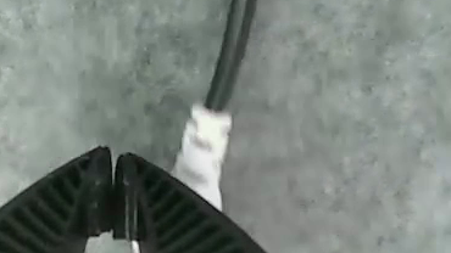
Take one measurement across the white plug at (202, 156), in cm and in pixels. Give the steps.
Actual size ≈ 1.0 cm
Edges: (178, 153), (223, 159)
Apparent size = √((223 - 178)² + (159 - 153)²) = 45 px
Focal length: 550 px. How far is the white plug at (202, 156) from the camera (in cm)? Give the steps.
Depth = focal length × actual size / apparent size = 550 × 1.0 / 45 = 12.2 cm
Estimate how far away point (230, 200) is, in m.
0.132
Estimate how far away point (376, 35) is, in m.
0.117
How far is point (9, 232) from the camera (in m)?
0.097
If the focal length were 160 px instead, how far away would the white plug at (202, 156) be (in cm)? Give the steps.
Depth = focal length × actual size / apparent size = 160 × 1.0 / 45 = 3.6 cm
